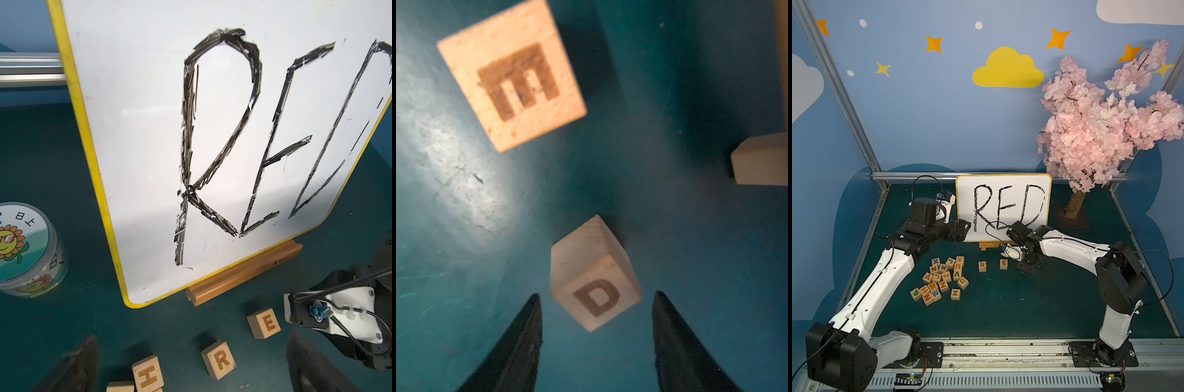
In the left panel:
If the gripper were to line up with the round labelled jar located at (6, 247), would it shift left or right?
Left
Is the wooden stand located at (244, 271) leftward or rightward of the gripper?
Right
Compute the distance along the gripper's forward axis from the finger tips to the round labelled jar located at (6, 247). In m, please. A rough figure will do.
0.11 meters
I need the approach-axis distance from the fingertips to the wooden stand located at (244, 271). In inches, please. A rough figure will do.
7 inches
